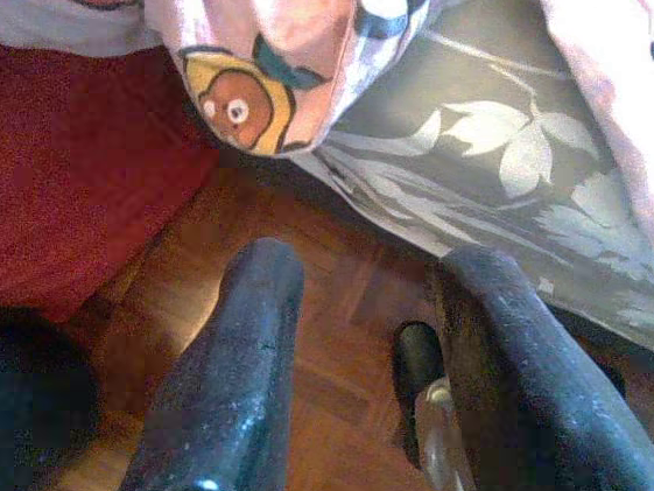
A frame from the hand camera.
1. Which lies at a shorter distance from the camera: the spot at pixel (493, 26) or the spot at pixel (106, 469)? Format: JSON
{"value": "spot at pixel (493, 26)"}
2. What's the camera's distance to the spot at pixel (366, 477)? Give it in centimeters. Format: JSON
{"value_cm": 64.3}
3. I'm trying to tell which is farther from the camera, the spot at pixel (639, 294) or the spot at pixel (25, 202). Format: JSON
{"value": "spot at pixel (25, 202)"}
4. Give the depth of the spot at pixel (394, 215) relative to the camera. Give it in centimeters. Format: JSON
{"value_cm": 42.6}
5. Can you tell how far the spot at pixel (81, 145) is from the camera? Give it in centimeters. Format: JSON
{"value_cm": 44.9}
